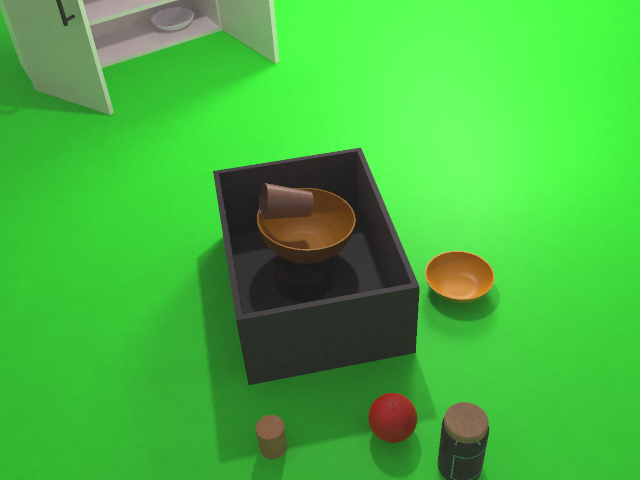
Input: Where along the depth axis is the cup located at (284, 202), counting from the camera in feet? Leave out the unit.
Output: 4.5
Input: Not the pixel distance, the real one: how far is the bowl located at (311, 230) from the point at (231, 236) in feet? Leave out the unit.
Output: 0.6
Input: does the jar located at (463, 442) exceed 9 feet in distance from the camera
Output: no
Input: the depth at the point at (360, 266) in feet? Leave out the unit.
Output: 4.8
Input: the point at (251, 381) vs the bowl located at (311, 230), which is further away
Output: bowl located at (311, 230)
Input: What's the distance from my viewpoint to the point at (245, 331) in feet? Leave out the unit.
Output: 3.9
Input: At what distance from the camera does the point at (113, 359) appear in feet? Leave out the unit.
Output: 4.4
